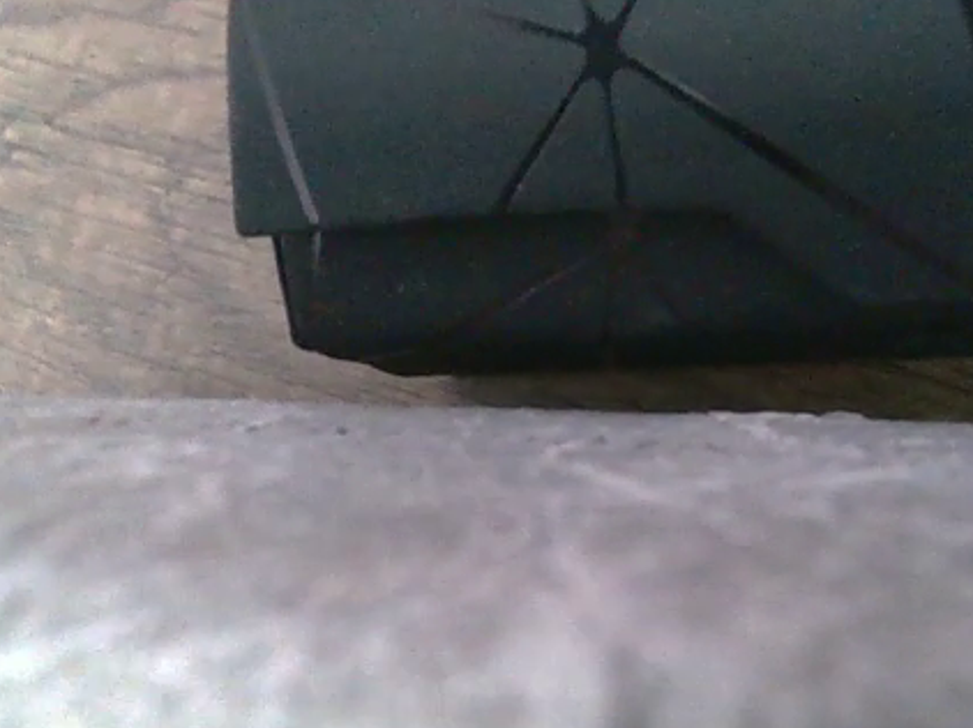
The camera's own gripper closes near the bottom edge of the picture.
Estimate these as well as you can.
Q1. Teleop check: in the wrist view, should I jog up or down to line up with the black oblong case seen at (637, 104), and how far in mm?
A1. Up: 63 mm.

